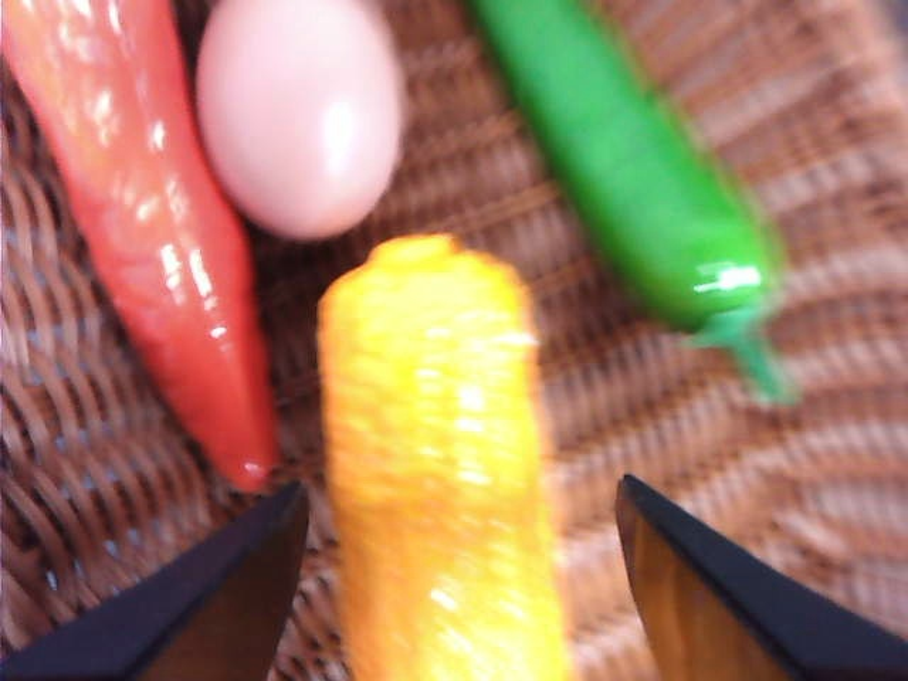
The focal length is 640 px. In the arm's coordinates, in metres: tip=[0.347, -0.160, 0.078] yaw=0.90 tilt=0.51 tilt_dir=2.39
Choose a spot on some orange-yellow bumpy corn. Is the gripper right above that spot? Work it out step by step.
Orange-yellow bumpy corn: at (441, 470)
Spot straight below the gripper: (469, 496)
Offset right in the image: about -0.005 m
Offset up in the image: about 0.005 m
Image right, in the arm's axes = (cos(yaw), sin(yaw)) = (cos(0.90), sin(0.90)) = (0.622, 0.783)
Image up, in the arm's axes = (-sin(yaw), cos(yaw)) = (-0.783, 0.622)
Move = offset right * image right + offset up * image up = -0.005 * (0.622, 0.783) + 0.005 * (-0.783, 0.622) = (-0.007, -0.001) m
New position = tip + move = (0.347, -0.160) + (-0.007, -0.001) = (0.340, -0.161) m
Length of the move = sqrt((-0.007)^2 + (-0.001)^2) = 0.007 m
Lined up (within 0.02 m)? 0.007 < 0.02, so yes
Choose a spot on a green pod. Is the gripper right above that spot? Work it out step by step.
Green pod: at (639, 186)
Spot straight below the gripper: (469, 496)
Offset right in the image: about 0.039 m
Offset up in the image: about 0.065 m
Image right, in the arm's axes = (cos(yaw), sin(yaw)) = (cos(0.90), sin(0.90)) = (0.622, 0.783)
Image up, in the arm's axes = (-sin(yaw), cos(yaw)) = (-0.783, 0.622)
Move = offset right * image right + offset up * image up = 0.039 * (0.622, 0.783) + 0.065 * (-0.783, 0.622) = (-0.027, 0.071) m
New position = tip + move = (0.347, -0.160) + (-0.027, 0.071) = (0.320, -0.089) m
Length of the move = sqrt((-0.027)^2 + 0.071^2) = 0.076 m
Lined up (within 0.02 m)? 0.076 >= 0.02, so no
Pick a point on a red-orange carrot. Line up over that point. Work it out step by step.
Red-orange carrot: at (158, 213)
Spot straight below the gripper: (469, 496)
Offset right in the image: about -0.063 m
Offset up in the image: about 0.056 m
Image right, in the arm's axes = (cos(yaw), sin(yaw)) = (cos(0.90), sin(0.90)) = (0.622, 0.783)
Image up, in the arm's axes = (-sin(yaw), cos(yaw)) = (-0.783, 0.622)
Move = offset right * image right + offset up * image up = -0.063 * (0.622, 0.783) + 0.056 * (-0.783, 0.622) = (-0.083, -0.014) m
New position = tip + move = (0.347, -0.160) + (-0.083, -0.014) = (0.264, -0.174) m
Length of the move = sqrt((-0.083)^2 + (-0.014)^2) = 0.084 m
Lined up before moving (within 0.02 m)? 0.084 >= 0.02, so no
